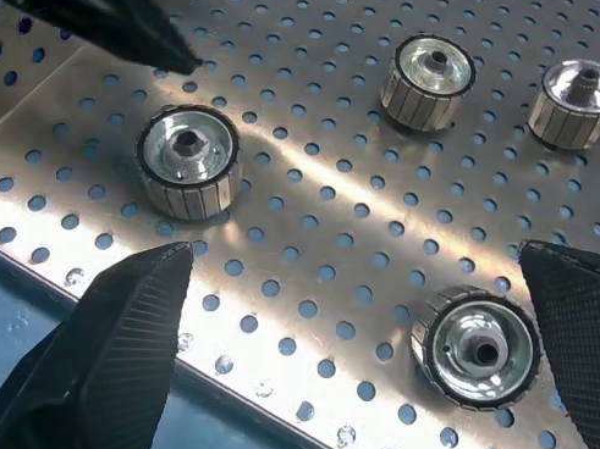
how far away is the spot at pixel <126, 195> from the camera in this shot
7 inches

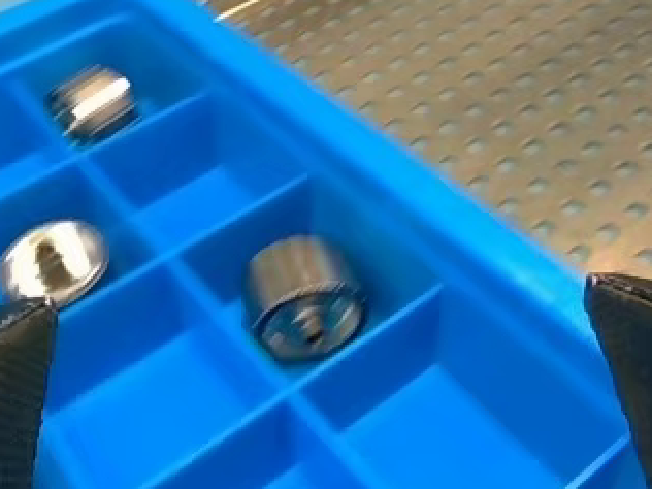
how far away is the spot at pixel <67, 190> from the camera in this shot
10 inches

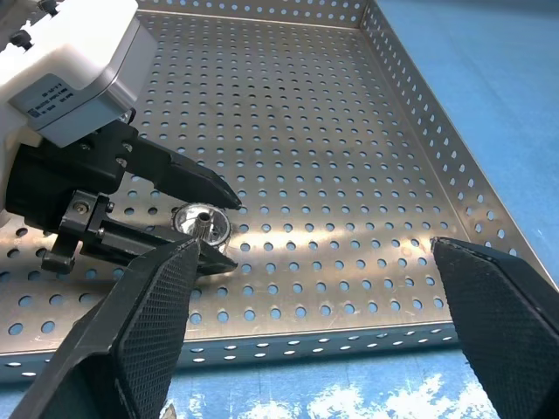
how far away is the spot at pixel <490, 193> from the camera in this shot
10 inches

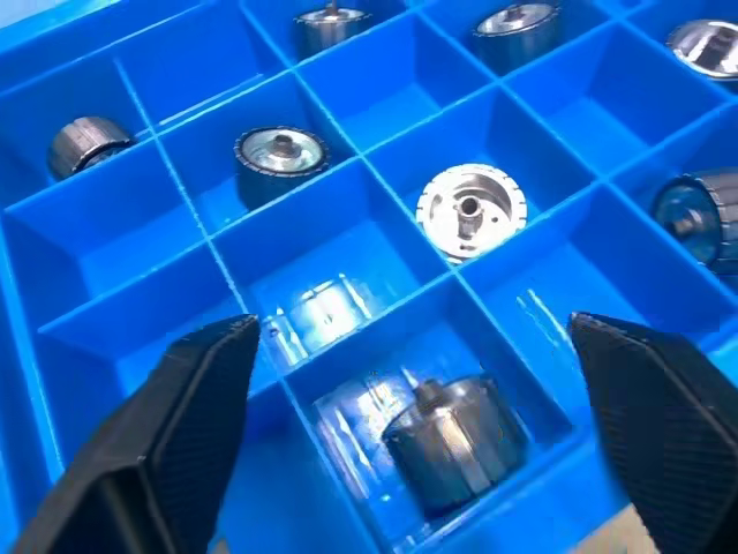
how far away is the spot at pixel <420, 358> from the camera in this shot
6 inches

